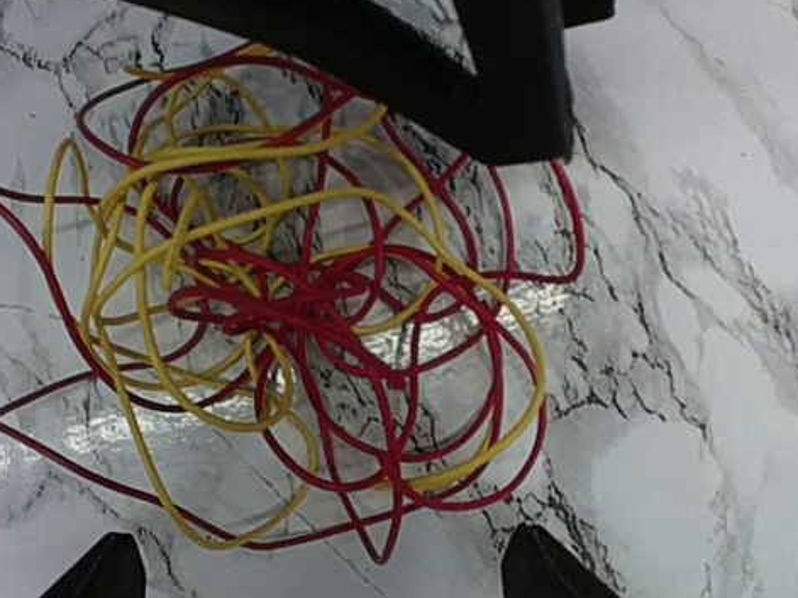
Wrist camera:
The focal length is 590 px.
Please say if the bare marble is on the left or right of the tool. Right.
Project the fingertip-to-bare marble vector onto the approach axis: how long is it? Use centimetres. A rough figure will do. Don't use digits. Four centimetres.
